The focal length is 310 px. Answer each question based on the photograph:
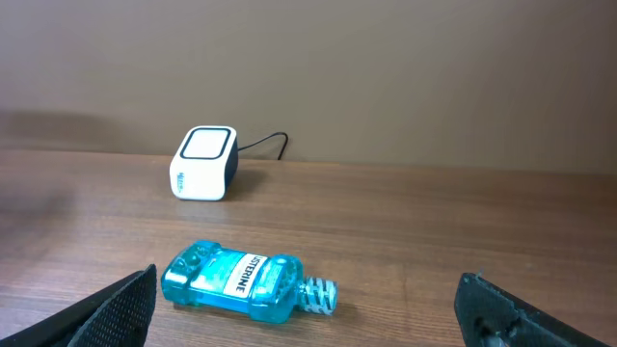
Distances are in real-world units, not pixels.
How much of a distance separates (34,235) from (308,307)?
39.2 cm

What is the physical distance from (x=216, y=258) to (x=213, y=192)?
0.648ft

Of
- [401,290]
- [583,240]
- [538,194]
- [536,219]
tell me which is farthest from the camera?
[538,194]

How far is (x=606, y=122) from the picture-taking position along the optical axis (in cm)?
53.3

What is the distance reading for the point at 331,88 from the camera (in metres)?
0.566

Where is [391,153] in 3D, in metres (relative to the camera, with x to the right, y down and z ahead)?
(0.167, -0.036, 0.608)

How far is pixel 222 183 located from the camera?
48.5 cm

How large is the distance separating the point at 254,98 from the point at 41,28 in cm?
41.9

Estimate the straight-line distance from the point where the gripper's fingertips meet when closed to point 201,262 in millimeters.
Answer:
240

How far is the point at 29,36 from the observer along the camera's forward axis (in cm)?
59.2

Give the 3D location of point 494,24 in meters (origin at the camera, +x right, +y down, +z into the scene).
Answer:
(0.298, -0.233, 0.489)

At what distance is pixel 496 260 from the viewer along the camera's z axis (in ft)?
1.220

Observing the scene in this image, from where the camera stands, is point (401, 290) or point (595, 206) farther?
point (595, 206)

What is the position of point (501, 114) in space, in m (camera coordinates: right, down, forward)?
(0.347, -0.103, 0.549)

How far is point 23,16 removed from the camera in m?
0.577

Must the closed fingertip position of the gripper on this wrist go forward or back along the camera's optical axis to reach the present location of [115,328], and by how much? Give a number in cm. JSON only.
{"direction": "back", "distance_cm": 1.8}

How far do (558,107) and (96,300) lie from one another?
68.1 centimetres

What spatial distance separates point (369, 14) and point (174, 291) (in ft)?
1.580

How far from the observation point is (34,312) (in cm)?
30.7

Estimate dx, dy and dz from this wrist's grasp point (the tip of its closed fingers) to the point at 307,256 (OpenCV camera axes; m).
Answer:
(0.002, 0.068, 0.285)

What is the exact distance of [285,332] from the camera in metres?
0.288

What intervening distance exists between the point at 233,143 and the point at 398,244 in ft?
0.991

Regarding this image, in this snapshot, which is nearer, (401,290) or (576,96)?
(401,290)

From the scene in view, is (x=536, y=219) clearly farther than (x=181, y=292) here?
Yes

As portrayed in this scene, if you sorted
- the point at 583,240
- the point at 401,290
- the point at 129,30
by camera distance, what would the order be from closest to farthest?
the point at 401,290 < the point at 583,240 < the point at 129,30

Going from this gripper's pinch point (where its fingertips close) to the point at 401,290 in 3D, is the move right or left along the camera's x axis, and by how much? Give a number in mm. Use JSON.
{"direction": "right", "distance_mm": 102}

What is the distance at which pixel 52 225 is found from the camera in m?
0.441
